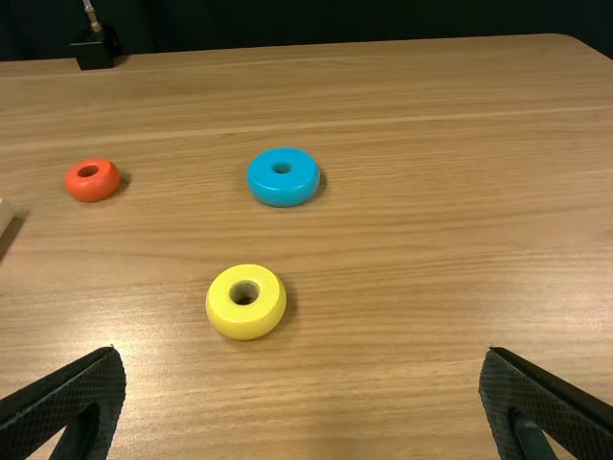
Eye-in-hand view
What's the camera depth reading for pixel (94, 306)? Round it. Answer: About 10 inches
Looking at this photo, what's the depth of pixel (53, 137)? Round it. Answer: About 15 inches
From where the camera is, is pixel (19, 335) the more distant one compared to pixel (365, 124)? (yes/no) Answer: No
Find the real distance, not the image one, between pixel (19, 335) and pixel (94, 306). Round it. Answer: About 2 inches
I want to know how far pixel (597, 236) is from the camera. Round it. Answer: About 11 inches
What's the camera depth reading for pixel (360, 98)? Round it. Answer: About 17 inches
